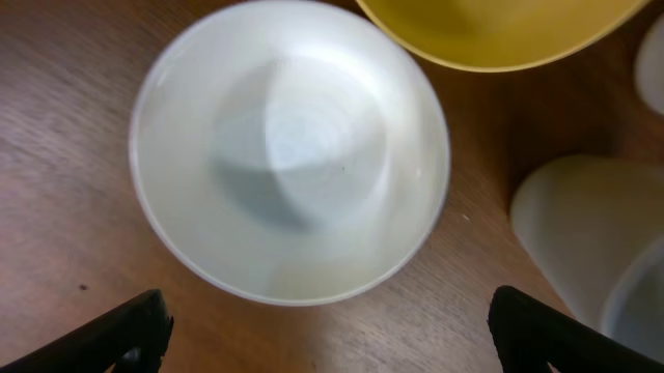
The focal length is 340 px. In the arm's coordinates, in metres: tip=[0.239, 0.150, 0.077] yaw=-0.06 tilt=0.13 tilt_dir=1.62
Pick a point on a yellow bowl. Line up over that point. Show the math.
Yellow bowl: at (475, 35)
Spot straight below the gripper: (334, 196)
Gap right in the image ≈ 0.061 m
Gap up in the image ≈ 0.079 m
Image right, in the arm's axes = (cos(yaw), sin(yaw)) = (cos(-0.06), sin(-0.06)) = (0.998, -0.060)
Image up, in the arm's axes = (-sin(yaw), cos(yaw)) = (0.060, 0.998)
Move = gap right × image right + gap up × image up = 0.061 × (0.998, -0.060) + 0.079 × (0.060, 0.998) = (0.066, 0.075) m
Target = tip + move = (0.239, 0.150) + (0.066, 0.075) = (0.305, 0.225) m
Distance to move = √(0.066² + 0.075²) = 0.100 m
Already lined up (within 0.02 m)? 0.100 ≥ 0.02, so no
